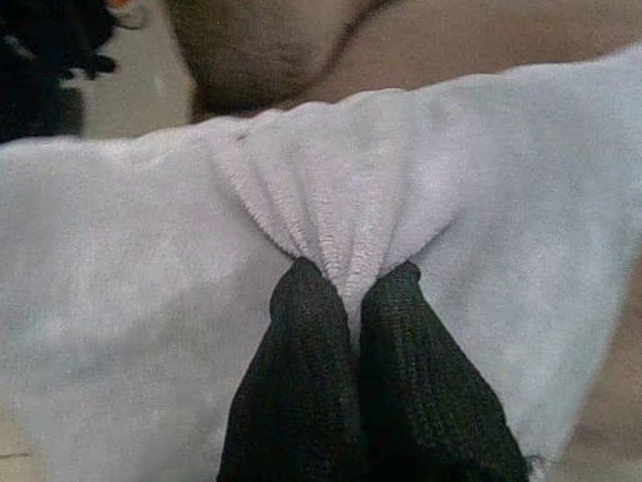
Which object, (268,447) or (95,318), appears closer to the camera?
(268,447)

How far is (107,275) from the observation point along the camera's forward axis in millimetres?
111

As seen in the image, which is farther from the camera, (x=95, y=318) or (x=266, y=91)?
(x=266, y=91)

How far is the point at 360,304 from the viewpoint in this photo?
87 millimetres

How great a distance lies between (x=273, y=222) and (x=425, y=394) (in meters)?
0.05

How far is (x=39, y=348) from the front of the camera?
0.11 metres

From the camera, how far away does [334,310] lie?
79 mm

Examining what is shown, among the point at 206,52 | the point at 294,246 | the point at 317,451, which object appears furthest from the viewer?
the point at 206,52

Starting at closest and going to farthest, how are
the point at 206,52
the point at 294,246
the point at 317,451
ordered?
1. the point at 317,451
2. the point at 294,246
3. the point at 206,52

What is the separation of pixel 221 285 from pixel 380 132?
0.05 m

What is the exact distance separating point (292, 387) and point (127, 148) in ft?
0.28

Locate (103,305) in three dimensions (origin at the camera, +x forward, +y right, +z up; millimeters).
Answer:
(108, -47, -14)

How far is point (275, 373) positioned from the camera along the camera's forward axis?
0.07 metres

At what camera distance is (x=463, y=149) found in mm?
115

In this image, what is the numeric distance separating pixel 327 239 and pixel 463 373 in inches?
1.45

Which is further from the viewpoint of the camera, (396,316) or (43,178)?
(43,178)

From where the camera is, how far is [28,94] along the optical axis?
2.740 feet

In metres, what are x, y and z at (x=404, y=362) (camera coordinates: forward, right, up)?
(0.069, 0.011, -0.016)

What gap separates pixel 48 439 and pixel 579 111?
153mm

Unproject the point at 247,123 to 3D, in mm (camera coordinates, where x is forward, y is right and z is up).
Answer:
(129, -19, 30)

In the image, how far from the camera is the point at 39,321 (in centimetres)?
10.7

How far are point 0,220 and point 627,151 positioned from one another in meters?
0.16

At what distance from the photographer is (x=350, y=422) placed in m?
0.06
